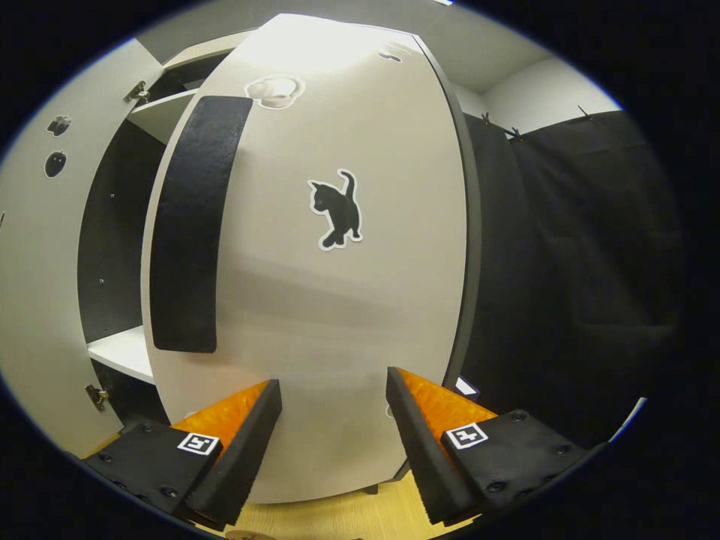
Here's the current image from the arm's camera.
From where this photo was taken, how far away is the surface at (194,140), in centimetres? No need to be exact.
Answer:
8 cm.
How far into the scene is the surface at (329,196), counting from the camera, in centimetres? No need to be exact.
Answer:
14 cm.
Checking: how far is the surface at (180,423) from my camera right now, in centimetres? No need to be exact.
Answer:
6 cm.
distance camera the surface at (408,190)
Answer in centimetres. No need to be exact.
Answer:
17 cm.
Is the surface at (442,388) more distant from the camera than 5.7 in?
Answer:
Nope.
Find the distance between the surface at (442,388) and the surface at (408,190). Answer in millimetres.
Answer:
151 mm.
